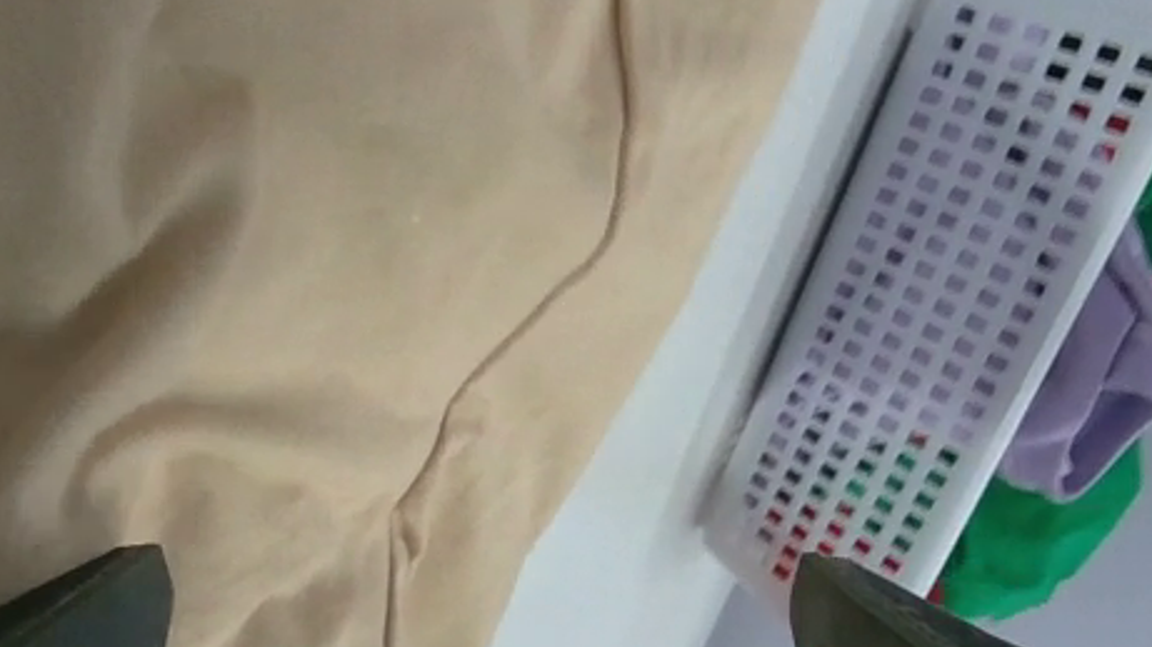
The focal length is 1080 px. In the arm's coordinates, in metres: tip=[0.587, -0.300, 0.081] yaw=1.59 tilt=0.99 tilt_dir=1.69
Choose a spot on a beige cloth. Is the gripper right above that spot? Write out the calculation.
Beige cloth: at (116, 176)
Spot straight below the gripper: (231, 431)
Error right in the image ≈ -0.006 m
Error up in the image ≈ 0.047 m
Image right, in the arm's axes = (cos(yaw), sin(yaw)) = (cos(1.59), sin(1.59)) = (-0.019, 1.000)
Image up, in the arm's axes = (-sin(yaw), cos(yaw)) = (-1.000, -0.019)
Move = error right × image right + error up × image up = -0.006 × (-0.019, 1.000) + 0.047 × (-1.000, -0.019) = (-0.047, -0.007) m
New position = tip + move = (0.587, -0.300) + (-0.047, -0.007) = (0.540, -0.307) m
Distance to move = √((-0.047)² + (-0.007)²) = 0.048 m
Lined up (within 0.02 m)? 0.048 ≥ 0.02, so no
